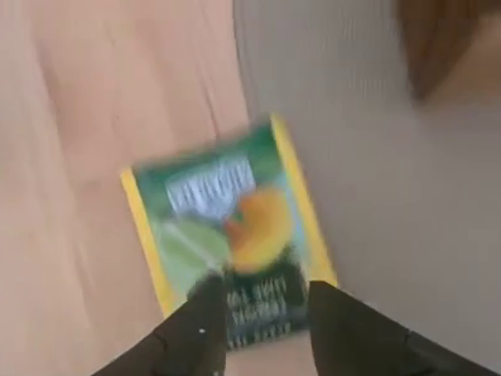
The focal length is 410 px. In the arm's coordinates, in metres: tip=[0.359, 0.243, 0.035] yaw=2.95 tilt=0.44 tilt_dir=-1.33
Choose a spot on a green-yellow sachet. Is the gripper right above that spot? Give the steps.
Green-yellow sachet: at (226, 232)
Where the gripper would land: (283, 283)
Offset right in the image ≈ -0.021 m
Offset up in the image ≈ 0.017 m
Image right, in the arm's axes = (cos(yaw), sin(yaw)) = (cos(2.95), sin(2.95)) = (-0.982, 0.190)
Image up, in the arm's axes = (-sin(yaw), cos(yaw)) = (-0.190, -0.982)
Move = offset right × image right + offset up × image up = -0.021 × (-0.982, 0.190) + 0.017 × (-0.190, -0.982) = (0.017, -0.021) m
Goal = tip + move = (0.359, 0.243) + (0.017, -0.021) = (0.376, 0.222) m
Length of the move = √(0.017² + (-0.021)²) = 0.027 m
Lined up (within 0.02 m)? 0.027 ≥ 0.02, so no
